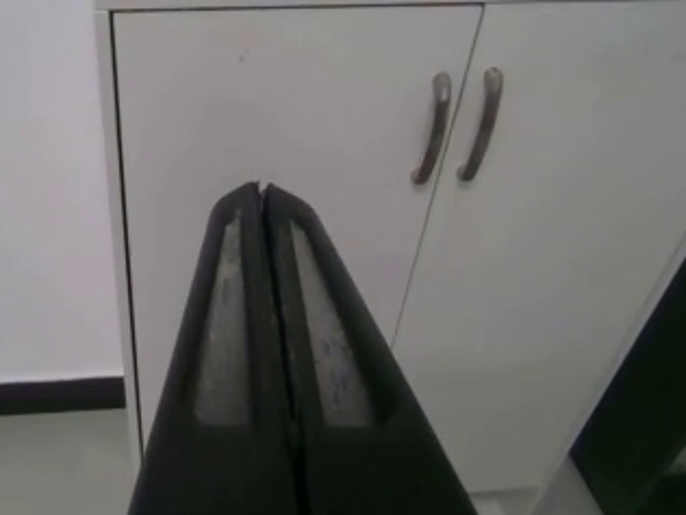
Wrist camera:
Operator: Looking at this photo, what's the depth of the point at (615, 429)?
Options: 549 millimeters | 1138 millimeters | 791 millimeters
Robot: 1138 millimeters
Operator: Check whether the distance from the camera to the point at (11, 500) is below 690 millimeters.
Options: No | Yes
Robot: No
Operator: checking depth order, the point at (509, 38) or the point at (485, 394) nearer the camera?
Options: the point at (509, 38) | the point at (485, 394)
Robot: the point at (509, 38)
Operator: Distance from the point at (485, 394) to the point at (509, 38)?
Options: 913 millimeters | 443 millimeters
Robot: 443 millimeters
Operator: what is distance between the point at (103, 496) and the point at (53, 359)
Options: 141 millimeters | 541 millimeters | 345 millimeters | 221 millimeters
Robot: 221 millimeters
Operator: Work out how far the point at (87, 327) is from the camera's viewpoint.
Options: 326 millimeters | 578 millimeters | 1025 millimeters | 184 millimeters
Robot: 1025 millimeters
